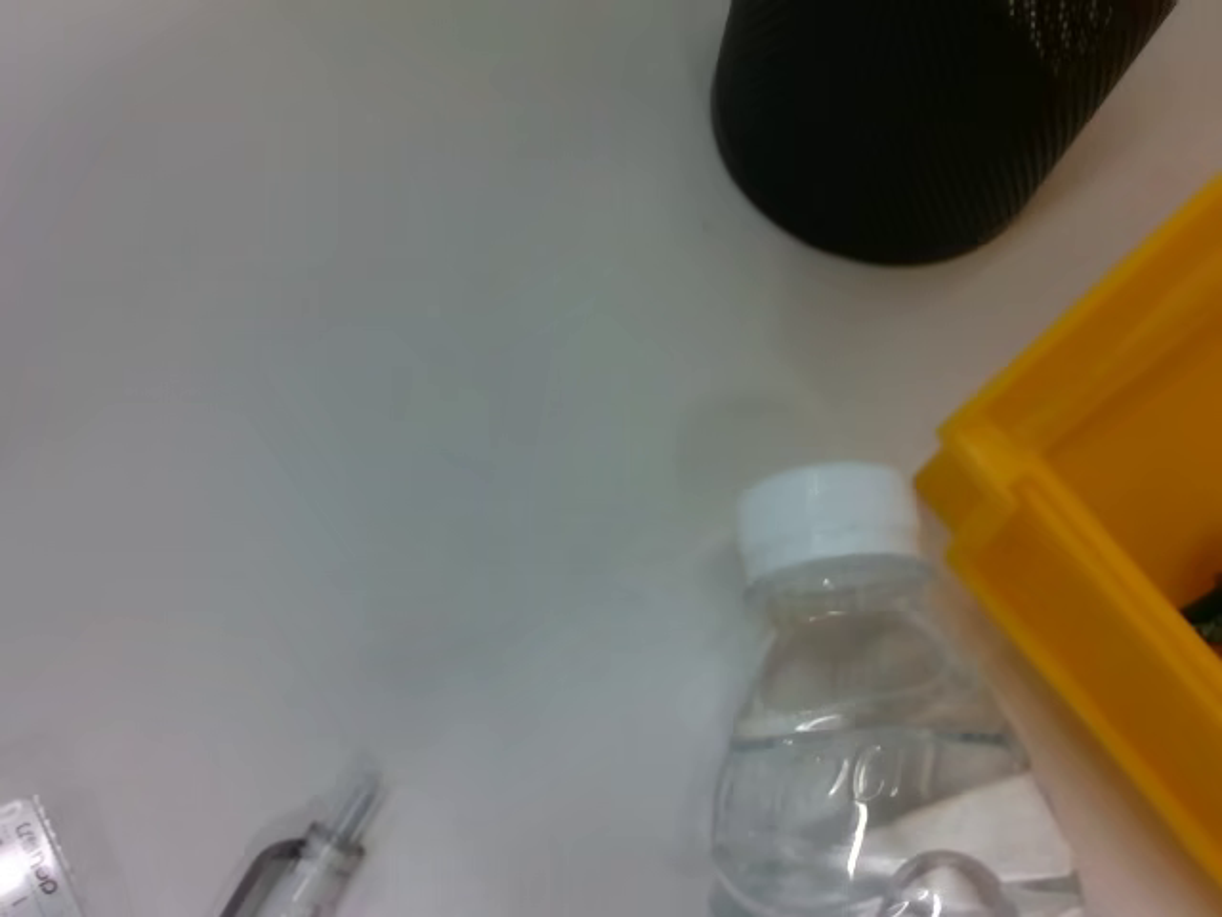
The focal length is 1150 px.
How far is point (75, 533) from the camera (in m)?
0.228
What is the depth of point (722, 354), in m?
0.253
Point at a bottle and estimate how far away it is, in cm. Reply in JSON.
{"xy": [881, 797], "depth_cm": 18.9}
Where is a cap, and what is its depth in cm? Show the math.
Pixel: (846, 507)
Endpoints: (739, 530), (916, 503)
Size in the image = sqrt((916 - 739)^2 + (530 - 503)^2) = 179 px
True size ≈ 3.2 cm
Distance = focal length * true size / size in the image = 1150 * 3.2 / 179 = 20.6 cm
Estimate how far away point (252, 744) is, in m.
0.217
